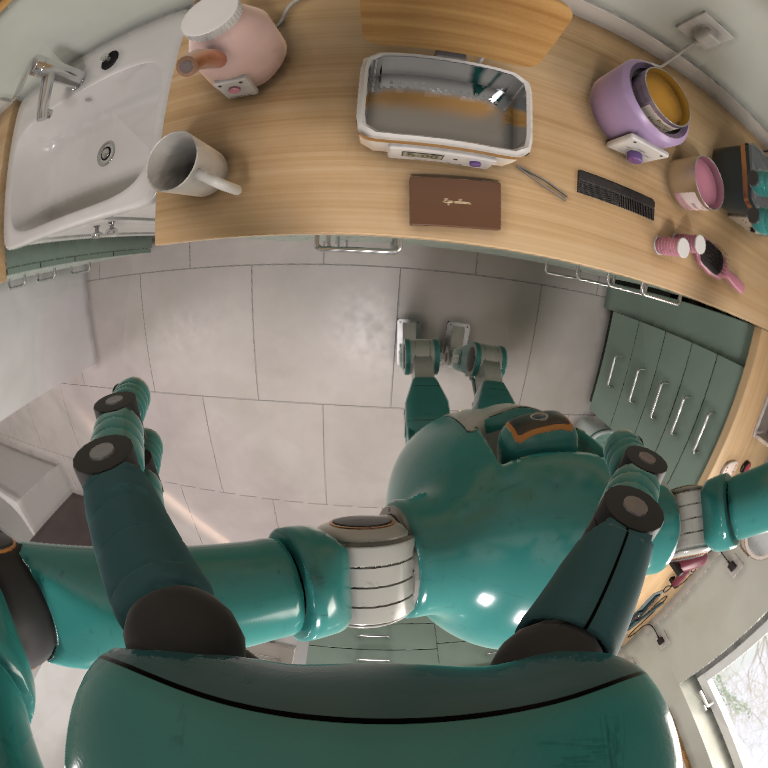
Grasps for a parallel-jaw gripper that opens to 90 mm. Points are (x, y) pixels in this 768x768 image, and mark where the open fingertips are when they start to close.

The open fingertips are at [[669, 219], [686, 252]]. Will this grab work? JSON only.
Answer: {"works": false, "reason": "slips"}

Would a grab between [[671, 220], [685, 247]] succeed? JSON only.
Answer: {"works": false, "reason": "slips"}

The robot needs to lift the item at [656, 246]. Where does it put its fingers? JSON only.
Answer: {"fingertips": [[670, 231], [671, 261]]}

